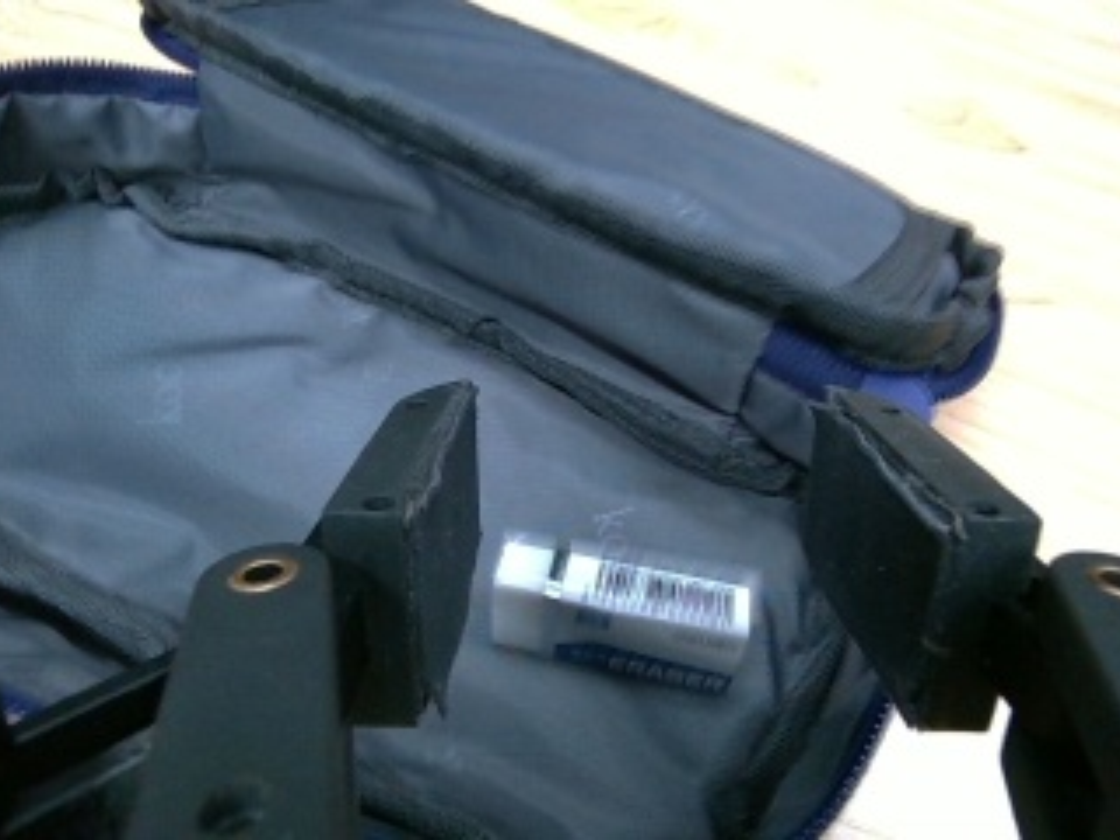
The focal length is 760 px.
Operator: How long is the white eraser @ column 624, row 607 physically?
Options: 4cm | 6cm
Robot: 4cm
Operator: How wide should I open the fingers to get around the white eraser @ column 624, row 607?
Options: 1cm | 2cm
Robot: 2cm
